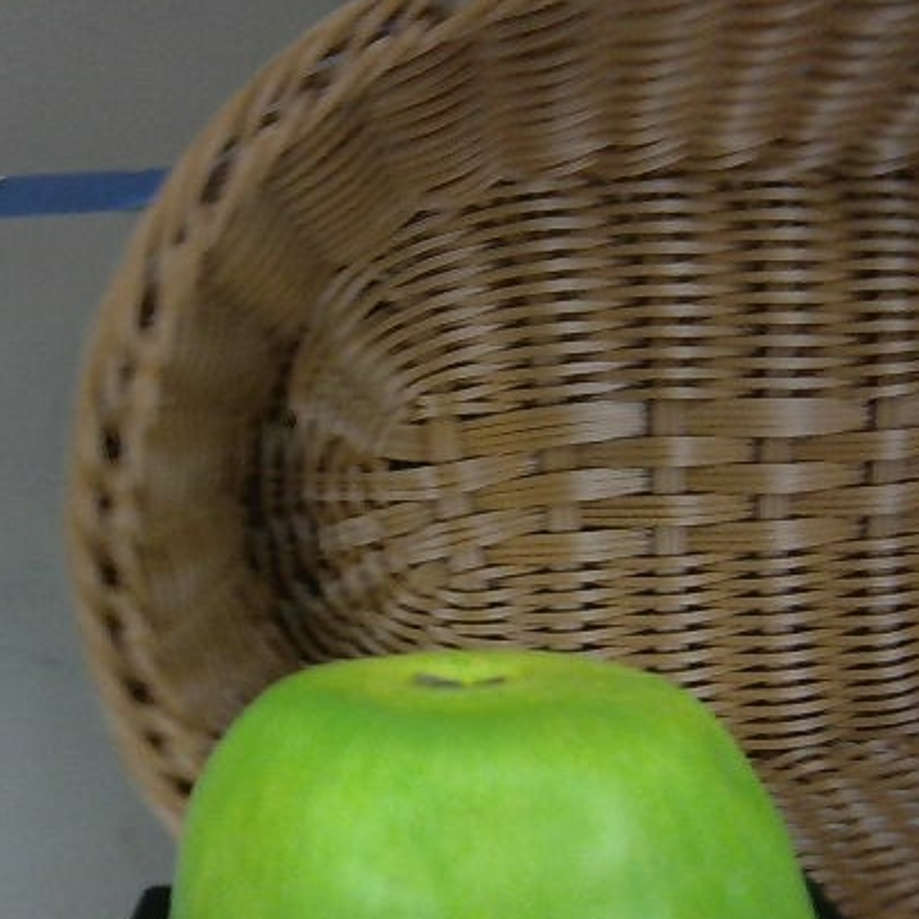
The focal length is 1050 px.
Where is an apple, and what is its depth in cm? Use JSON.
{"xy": [467, 863], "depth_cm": 11.7}
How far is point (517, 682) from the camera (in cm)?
15.0
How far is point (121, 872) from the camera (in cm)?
30.4
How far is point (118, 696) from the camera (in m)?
0.227
